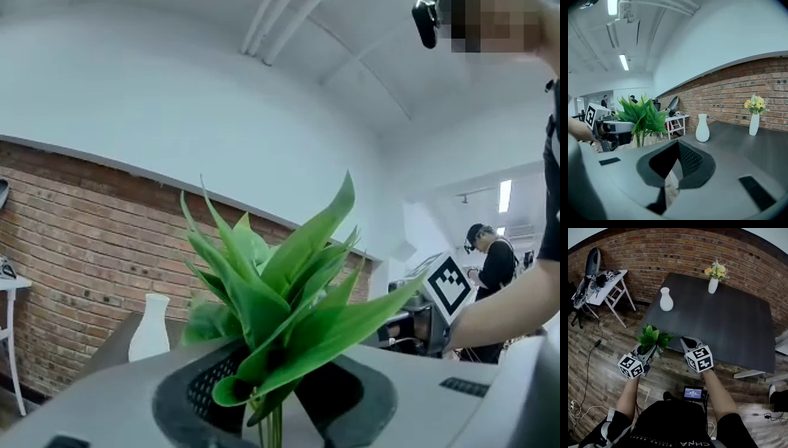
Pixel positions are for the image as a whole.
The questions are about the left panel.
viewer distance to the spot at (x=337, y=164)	1.49m
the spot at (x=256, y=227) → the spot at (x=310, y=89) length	1.54m
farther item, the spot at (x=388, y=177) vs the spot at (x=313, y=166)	The spot at (x=388, y=177)
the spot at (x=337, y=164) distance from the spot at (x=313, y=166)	0.30m
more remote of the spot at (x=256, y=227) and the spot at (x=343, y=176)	The spot at (x=343, y=176)
